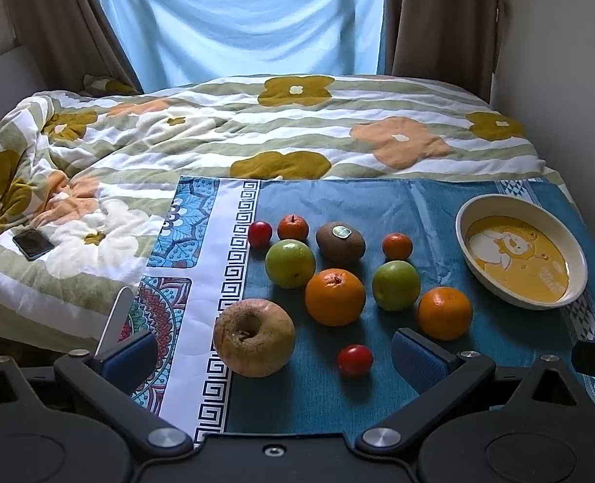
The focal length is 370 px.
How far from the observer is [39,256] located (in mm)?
710

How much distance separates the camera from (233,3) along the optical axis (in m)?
1.39

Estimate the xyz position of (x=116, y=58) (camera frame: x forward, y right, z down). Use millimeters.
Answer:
(1443, -858, -901)

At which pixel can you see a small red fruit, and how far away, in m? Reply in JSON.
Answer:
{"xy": [355, 360], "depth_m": 0.319}

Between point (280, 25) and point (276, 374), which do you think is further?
point (280, 25)

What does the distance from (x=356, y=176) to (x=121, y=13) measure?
4.680 ft

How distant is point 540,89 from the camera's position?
42.39 inches

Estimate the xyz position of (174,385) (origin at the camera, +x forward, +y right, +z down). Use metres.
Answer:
(0.322, -0.119, 0.141)

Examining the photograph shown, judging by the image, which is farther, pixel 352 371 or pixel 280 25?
pixel 280 25

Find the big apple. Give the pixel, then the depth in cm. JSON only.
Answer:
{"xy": [254, 337], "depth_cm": 30.6}

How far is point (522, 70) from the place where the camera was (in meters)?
1.16

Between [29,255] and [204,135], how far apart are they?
2.076ft

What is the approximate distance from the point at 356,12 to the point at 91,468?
5.979ft

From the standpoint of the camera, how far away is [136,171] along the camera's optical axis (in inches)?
38.40

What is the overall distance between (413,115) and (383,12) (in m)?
0.66

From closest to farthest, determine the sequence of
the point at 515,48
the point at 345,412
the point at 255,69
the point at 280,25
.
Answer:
the point at 345,412
the point at 515,48
the point at 280,25
the point at 255,69

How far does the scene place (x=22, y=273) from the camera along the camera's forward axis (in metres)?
0.66

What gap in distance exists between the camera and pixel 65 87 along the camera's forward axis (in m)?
1.45

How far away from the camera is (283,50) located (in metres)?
1.57

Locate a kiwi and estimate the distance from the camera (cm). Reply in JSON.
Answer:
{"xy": [340, 241], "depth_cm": 41.5}
